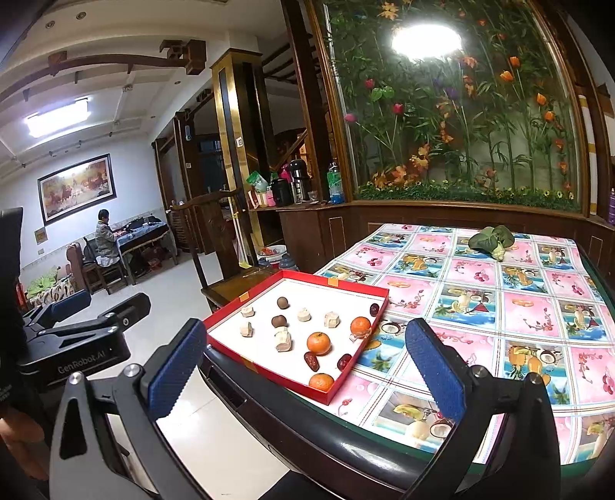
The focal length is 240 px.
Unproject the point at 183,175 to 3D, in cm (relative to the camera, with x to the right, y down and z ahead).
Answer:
(-199.7, -128.7, 337.3)

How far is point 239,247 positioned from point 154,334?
1.196m

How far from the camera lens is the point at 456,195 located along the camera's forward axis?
1245 millimetres

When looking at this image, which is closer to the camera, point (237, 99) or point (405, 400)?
point (405, 400)

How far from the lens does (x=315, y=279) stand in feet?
1.693

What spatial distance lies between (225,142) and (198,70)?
0.903m

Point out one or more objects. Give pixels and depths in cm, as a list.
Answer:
- table [346,450]: 17.9 cm
- red tray [269,375]: 27.9 cm
- fruit-print tablecloth [500,308]: 31.9 cm
- leafy green vegetable [492,239]: 48.4 cm

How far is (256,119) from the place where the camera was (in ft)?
6.983

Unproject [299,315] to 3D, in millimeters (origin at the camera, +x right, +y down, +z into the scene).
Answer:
(-10, 108, 404)

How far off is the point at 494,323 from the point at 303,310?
34.7 centimetres

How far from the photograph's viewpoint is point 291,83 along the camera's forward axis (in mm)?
3762

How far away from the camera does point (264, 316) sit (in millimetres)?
426

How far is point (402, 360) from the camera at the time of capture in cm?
29.0

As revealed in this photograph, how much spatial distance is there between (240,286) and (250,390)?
38.71 inches

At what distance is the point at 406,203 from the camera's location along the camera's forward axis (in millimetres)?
1398

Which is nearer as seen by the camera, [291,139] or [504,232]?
[504,232]

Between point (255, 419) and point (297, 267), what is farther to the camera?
point (297, 267)

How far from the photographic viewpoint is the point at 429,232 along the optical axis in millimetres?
722
